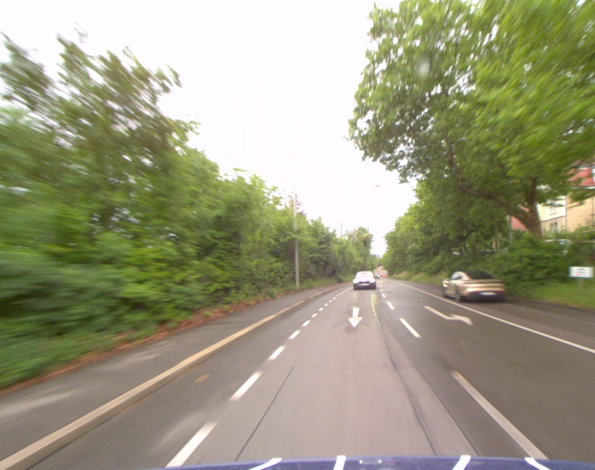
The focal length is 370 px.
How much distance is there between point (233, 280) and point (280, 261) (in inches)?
396

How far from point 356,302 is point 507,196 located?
36.9 feet

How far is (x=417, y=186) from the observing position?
112ft

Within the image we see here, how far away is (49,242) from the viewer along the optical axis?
9.09 m

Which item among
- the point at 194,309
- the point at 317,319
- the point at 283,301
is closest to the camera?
the point at 194,309

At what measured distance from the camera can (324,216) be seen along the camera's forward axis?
38.8 metres

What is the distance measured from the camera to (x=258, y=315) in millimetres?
13024

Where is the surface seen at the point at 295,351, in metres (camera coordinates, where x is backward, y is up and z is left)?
(-7.59, -2.44, 0.00)

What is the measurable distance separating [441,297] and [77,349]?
54.5ft

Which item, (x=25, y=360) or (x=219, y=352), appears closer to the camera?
(x=25, y=360)

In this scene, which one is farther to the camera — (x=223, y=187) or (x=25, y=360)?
(x=223, y=187)

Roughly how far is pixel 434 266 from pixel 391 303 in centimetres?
2953

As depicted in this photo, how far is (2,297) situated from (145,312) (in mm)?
3545

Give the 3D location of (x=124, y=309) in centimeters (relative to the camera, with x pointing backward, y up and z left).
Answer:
(-827, -163, 362)

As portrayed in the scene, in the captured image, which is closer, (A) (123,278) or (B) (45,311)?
(B) (45,311)

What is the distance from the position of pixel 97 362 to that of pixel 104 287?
5.24 ft

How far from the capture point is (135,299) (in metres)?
8.03

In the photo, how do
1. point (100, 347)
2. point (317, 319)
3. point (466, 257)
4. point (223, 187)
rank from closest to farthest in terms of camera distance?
1. point (100, 347)
2. point (317, 319)
3. point (223, 187)
4. point (466, 257)

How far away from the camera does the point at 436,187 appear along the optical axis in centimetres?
2023

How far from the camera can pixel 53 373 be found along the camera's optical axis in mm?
5850

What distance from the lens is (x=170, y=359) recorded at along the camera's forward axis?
6.90 meters

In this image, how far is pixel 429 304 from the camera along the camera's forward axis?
50.5ft

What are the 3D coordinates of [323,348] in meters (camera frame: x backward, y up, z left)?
(-7.69, -2.45, -0.59)
